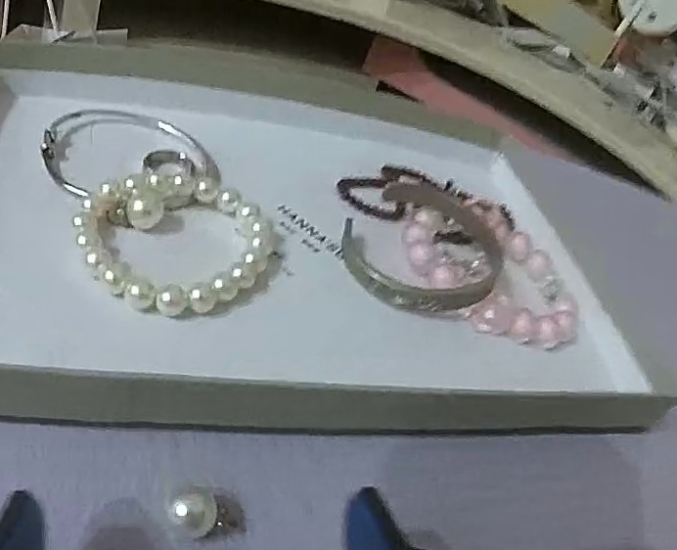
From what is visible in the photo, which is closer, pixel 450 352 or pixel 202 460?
pixel 202 460

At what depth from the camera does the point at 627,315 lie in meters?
0.304

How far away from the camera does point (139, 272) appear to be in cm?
18.8

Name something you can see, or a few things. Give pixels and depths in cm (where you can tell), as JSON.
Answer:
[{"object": "dark bead strand", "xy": [372, 192]}, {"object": "metal cuff", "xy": [406, 290], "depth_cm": 22.1}, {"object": "pearl bracelet", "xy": [171, 255]}, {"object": "pearl earring", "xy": [201, 515], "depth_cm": 13.1}, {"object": "pink bead bracelet", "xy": [523, 314]}, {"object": "cluttered cream desk", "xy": [298, 1], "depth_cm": 59.4}]

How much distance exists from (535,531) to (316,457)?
0.077m

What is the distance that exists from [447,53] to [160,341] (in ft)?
1.914

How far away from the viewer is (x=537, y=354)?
0.237 meters

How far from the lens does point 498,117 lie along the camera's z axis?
690 millimetres

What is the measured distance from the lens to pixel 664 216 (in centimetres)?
46.6

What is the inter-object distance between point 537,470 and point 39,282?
17.6 cm

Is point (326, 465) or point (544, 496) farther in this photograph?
point (544, 496)

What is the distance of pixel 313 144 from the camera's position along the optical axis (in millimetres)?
295

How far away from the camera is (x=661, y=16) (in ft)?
2.711

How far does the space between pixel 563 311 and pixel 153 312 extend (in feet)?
0.570

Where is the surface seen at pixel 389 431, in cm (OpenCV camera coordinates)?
(1.7, 4.7, 18.0)

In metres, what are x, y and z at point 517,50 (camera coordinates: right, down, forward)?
(0.262, -0.315, 0.783)

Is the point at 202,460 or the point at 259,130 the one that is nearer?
the point at 202,460

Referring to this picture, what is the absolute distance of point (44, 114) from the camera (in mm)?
239
